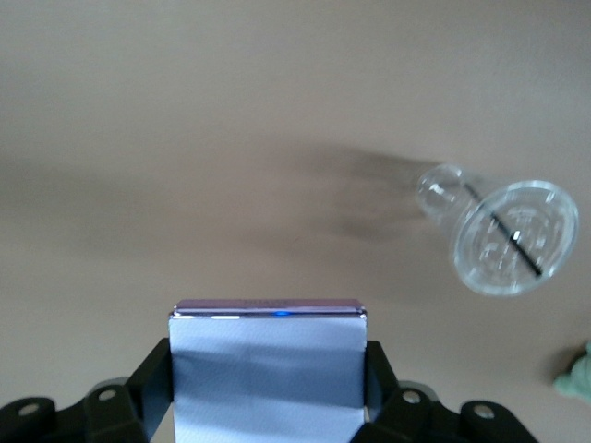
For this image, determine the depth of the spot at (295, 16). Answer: Looks like 0.336 meters.
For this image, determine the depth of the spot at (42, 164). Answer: Looks like 0.375 meters.
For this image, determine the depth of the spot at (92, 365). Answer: Looks like 0.480 meters.
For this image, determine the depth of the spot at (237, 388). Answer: Looks like 0.138 meters.
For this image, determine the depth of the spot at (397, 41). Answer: Looks like 0.350 meters.
